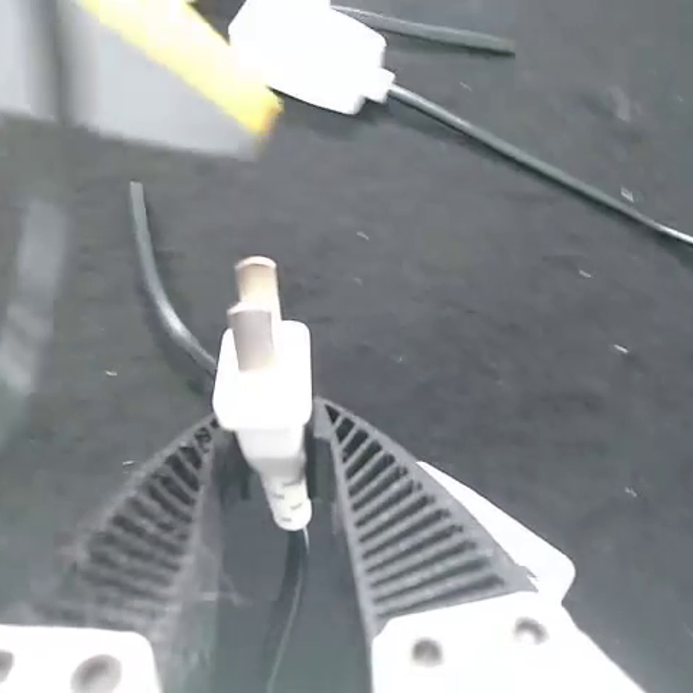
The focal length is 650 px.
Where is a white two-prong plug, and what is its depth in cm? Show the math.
Location: (262, 378)
Opposite edges: (214, 392), (312, 393)
Size in the image = sqrt((312 - 214)^2 + (393 - 392)^2) = 98 px
Real size ≈ 1.7 cm
Depth = focal length * real size / size in the image = 650 * 1.7 / 98 = 11.3 cm
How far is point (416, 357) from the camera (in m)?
0.207
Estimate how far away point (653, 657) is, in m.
0.175
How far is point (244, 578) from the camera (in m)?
0.176
